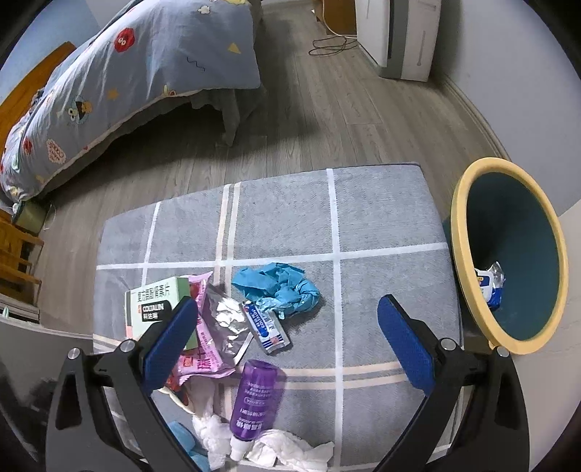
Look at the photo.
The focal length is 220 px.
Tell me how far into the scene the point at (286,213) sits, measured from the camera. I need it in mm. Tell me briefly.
From the lens, the point at (286,213) is about 251 mm away.
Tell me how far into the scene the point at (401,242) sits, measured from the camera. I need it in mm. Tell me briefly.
From the lens, the point at (401,242) is about 214 mm away.
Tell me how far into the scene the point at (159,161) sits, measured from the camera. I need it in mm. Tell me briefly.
From the lens, the point at (159,161) is about 672 mm away.
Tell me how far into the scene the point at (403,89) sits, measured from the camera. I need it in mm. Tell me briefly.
From the lens, the point at (403,89) is about 634 mm away.
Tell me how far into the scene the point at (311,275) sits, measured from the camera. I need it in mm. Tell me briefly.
From the lens, the point at (311,275) is about 222 mm away.
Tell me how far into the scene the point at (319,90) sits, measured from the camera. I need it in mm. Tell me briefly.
From the lens, the point at (319,90) is about 676 mm away.
